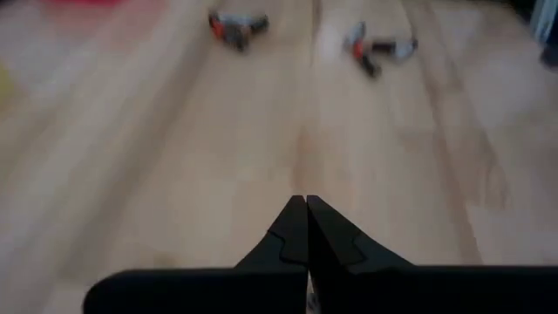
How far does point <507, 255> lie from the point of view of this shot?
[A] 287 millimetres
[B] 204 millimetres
B
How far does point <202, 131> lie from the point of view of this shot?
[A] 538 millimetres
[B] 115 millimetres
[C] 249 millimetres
C
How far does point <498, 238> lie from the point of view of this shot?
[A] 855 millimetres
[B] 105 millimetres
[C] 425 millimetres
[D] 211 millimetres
D
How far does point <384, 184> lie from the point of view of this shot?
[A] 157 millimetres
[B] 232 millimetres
B
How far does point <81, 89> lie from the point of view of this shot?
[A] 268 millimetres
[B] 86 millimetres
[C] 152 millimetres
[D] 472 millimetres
A
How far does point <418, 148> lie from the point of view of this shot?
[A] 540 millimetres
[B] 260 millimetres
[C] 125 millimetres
B
